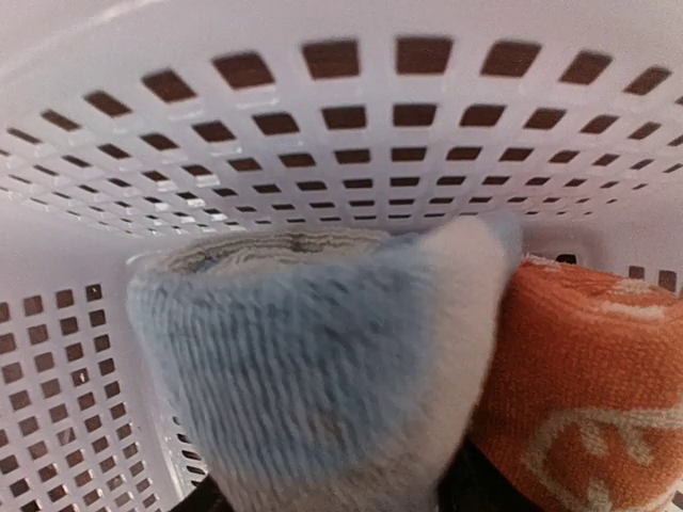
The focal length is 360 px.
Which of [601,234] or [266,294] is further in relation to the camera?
[601,234]

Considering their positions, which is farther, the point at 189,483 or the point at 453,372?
the point at 189,483

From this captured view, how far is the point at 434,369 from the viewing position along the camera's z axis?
0.220 ft

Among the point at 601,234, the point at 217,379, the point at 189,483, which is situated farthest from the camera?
the point at 189,483

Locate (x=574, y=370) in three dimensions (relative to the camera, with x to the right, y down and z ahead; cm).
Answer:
(4.8, 2.5, 6.4)

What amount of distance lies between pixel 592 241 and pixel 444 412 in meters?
0.098

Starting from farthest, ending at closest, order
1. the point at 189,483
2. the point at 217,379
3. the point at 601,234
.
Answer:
the point at 189,483, the point at 601,234, the point at 217,379

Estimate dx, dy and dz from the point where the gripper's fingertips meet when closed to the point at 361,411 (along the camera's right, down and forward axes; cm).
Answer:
(0.1, -2.6, -3.1)

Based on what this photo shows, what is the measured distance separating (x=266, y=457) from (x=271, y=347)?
2.2cm

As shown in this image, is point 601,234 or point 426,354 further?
point 601,234

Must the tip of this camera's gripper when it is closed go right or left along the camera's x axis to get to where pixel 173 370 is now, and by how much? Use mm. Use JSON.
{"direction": "left", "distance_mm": 36}

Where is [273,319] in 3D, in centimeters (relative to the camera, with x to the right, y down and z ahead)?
(-1.3, 1.1, 6.1)

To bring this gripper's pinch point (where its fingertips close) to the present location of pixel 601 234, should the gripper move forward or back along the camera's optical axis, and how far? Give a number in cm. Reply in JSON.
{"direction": "forward", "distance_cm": 2.5}

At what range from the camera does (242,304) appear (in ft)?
0.202

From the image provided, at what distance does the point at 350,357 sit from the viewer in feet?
0.203

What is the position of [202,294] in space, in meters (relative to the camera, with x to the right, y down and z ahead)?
(-0.027, 0.008, 0.063)

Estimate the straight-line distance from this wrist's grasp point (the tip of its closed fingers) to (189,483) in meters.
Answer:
0.121

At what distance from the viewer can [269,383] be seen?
0.197ft

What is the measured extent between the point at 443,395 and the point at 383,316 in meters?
0.022

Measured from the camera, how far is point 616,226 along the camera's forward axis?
0.114m

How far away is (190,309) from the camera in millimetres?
63

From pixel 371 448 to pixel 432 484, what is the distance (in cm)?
1.9

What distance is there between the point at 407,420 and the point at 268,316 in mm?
33

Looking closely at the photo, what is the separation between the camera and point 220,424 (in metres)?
0.060

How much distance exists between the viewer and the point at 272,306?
0.201ft

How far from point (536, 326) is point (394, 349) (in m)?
0.035

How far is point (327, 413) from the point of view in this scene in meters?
0.060
